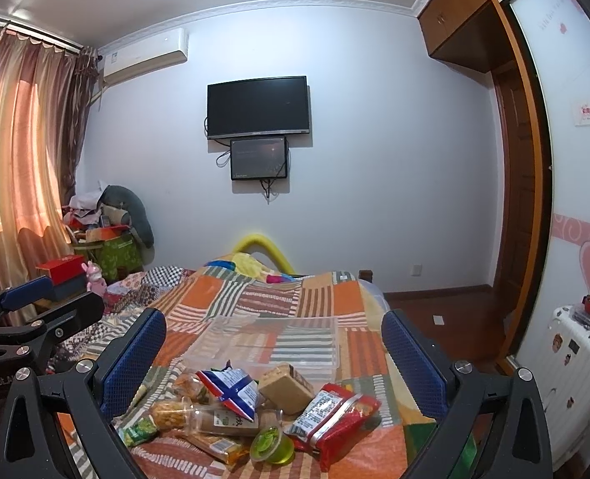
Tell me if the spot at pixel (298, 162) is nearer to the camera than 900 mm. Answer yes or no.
No.
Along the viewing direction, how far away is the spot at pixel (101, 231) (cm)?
138.7
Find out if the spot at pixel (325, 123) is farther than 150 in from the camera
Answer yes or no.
No.
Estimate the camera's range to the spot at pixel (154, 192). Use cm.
178.2
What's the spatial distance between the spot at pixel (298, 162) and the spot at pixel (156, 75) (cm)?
142.2
